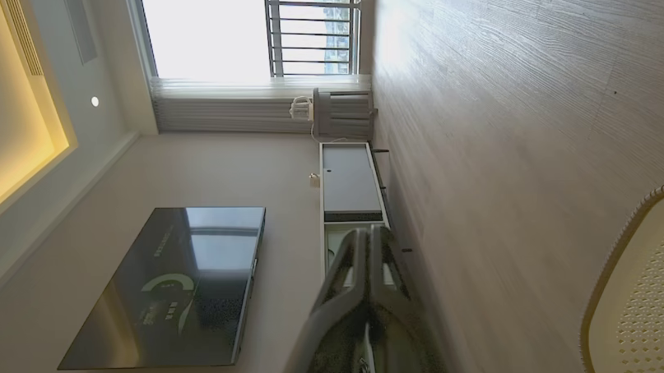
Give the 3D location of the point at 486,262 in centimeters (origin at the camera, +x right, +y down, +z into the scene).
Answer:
(48.3, 23.8, 123.7)

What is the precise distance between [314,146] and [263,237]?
1.207 metres

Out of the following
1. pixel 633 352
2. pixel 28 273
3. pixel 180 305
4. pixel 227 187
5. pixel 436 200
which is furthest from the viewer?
pixel 227 187

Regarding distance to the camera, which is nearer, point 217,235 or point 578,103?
point 578,103

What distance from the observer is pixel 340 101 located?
11.451ft

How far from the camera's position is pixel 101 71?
12.573 ft

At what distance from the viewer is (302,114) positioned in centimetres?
356.3

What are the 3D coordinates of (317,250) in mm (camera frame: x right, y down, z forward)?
(-85, 383, 2467)

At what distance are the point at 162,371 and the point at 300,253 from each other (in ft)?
2.995

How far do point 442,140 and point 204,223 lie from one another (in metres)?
1.667

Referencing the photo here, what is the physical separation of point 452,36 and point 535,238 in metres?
0.864

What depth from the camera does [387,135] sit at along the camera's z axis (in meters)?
3.008

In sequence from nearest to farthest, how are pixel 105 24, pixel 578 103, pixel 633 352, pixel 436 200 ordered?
pixel 633 352 → pixel 578 103 → pixel 436 200 → pixel 105 24

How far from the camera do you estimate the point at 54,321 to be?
2173 millimetres

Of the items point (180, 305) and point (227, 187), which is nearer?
point (180, 305)

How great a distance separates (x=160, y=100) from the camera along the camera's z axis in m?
3.936

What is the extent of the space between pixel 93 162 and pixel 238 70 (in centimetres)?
154.7

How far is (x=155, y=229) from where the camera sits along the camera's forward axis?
2.634 m

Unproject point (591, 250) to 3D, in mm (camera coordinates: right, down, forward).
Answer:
(484, 122, 721)

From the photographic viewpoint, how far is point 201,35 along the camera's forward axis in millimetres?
4041

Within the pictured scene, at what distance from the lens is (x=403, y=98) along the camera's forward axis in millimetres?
2349

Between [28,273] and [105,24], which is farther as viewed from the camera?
[105,24]

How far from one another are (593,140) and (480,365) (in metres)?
0.945
